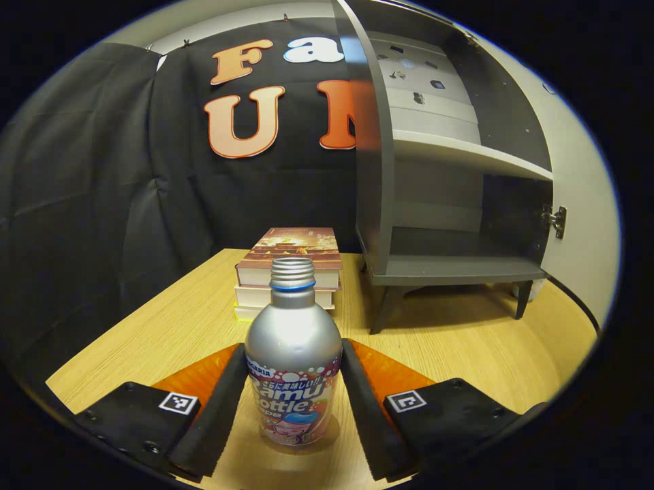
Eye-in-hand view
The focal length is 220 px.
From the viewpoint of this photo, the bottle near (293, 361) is 95 mm away.
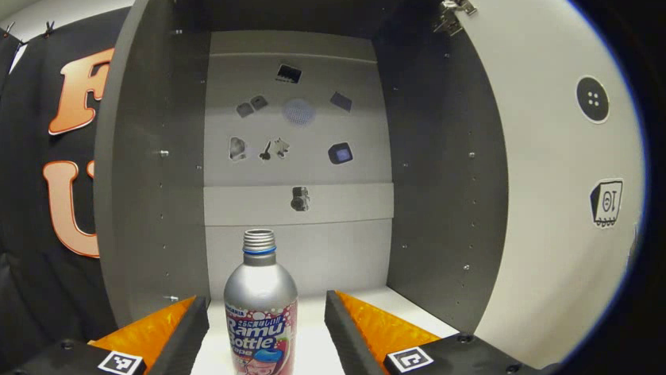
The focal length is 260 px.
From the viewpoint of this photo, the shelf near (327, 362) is 241 mm away.
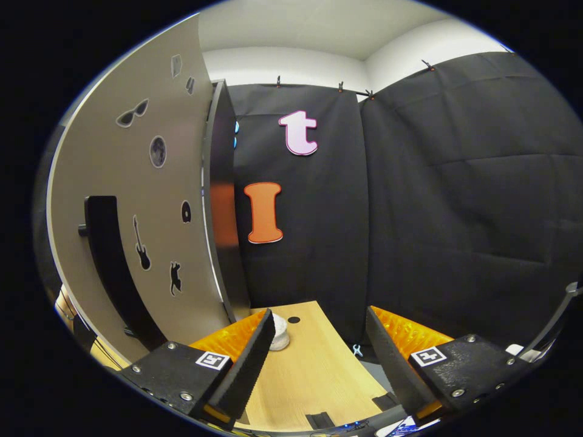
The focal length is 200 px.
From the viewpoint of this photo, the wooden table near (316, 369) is 456 mm away.
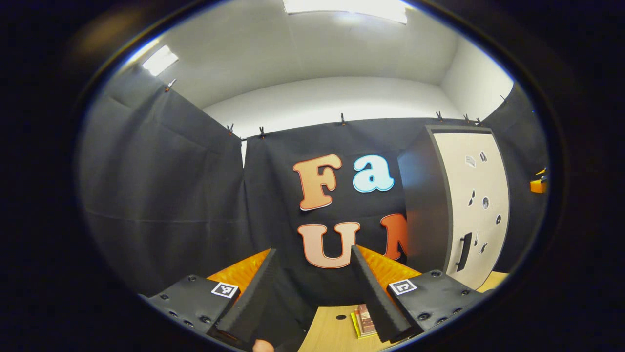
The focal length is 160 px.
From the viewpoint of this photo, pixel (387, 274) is 83 mm away.
